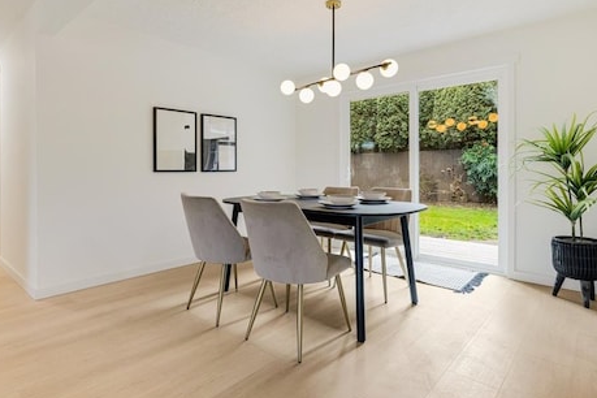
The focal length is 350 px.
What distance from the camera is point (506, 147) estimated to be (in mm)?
3387

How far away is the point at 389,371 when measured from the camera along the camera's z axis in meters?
1.87

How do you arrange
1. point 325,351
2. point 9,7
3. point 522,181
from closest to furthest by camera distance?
point 325,351 < point 9,7 < point 522,181

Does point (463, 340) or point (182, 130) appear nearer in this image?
point (463, 340)

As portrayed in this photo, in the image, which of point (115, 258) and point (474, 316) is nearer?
point (474, 316)

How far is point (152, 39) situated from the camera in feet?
10.6

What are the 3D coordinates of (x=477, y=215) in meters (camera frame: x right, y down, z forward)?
(1.78, 0.14, 3.68)

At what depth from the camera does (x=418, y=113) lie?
3.94 metres

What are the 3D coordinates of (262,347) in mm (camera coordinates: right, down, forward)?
(-217, 836, 2066)

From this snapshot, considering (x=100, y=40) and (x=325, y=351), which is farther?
(x=100, y=40)

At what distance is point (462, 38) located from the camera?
136 inches

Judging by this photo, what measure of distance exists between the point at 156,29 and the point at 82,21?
24.0 inches

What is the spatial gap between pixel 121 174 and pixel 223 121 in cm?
129

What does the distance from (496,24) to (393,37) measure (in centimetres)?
86

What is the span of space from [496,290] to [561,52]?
2.08 meters

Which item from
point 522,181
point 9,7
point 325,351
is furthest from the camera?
point 522,181

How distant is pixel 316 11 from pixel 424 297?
2.44 meters

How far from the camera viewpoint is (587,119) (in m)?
2.98

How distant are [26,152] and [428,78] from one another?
12.8 ft

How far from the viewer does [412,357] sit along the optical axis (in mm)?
2013

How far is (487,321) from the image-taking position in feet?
8.23

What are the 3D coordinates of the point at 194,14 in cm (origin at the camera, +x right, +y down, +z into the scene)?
(-88, -155, 278)

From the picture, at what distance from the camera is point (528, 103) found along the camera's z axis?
325 cm
